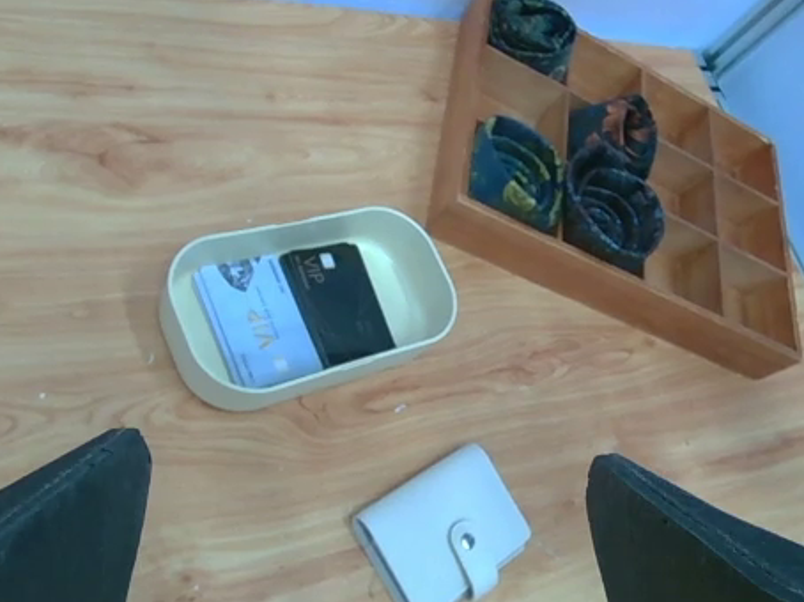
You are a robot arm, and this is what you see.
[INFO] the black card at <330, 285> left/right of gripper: Left.
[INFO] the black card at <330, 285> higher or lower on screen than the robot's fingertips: Higher.
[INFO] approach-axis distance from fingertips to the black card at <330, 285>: 11.4 in.
